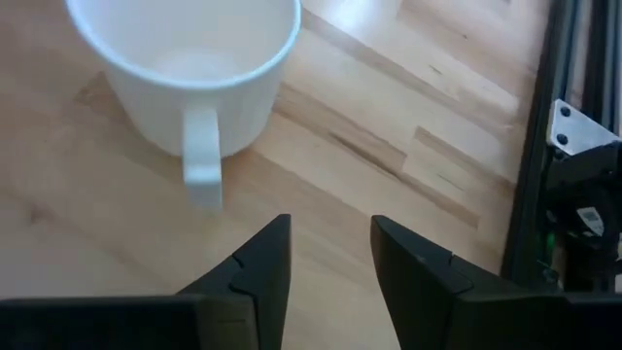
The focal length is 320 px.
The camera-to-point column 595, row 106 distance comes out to 29 centimeters.
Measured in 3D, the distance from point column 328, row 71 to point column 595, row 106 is 25 centimeters.
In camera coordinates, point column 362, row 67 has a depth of 25 centimeters.
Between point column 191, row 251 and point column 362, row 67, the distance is 18 centimeters.
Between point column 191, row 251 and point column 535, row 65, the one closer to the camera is point column 191, row 251.
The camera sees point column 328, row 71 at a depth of 24 centimeters.
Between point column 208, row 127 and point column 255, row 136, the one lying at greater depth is point column 255, row 136.
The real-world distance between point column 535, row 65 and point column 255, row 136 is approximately 29 centimeters.
